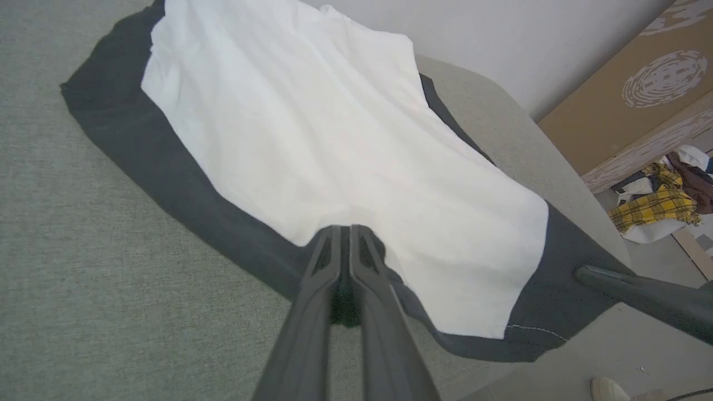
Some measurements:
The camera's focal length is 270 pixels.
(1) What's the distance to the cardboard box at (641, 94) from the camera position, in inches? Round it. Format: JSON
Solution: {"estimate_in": 28}
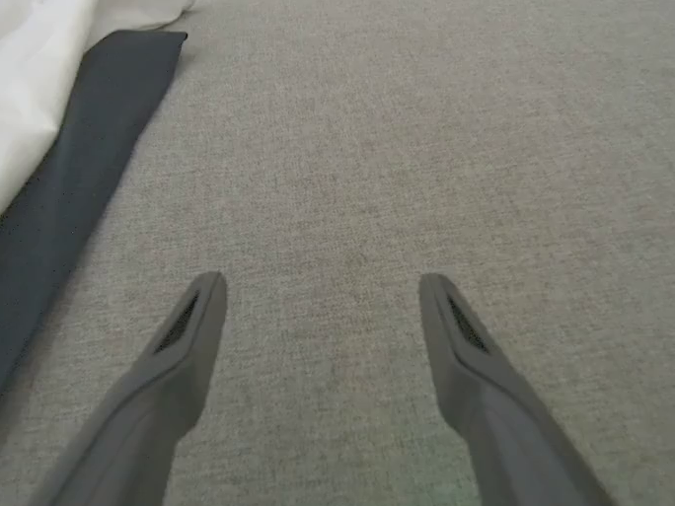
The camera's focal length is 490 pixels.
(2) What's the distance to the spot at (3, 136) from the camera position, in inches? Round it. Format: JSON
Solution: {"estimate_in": 8}
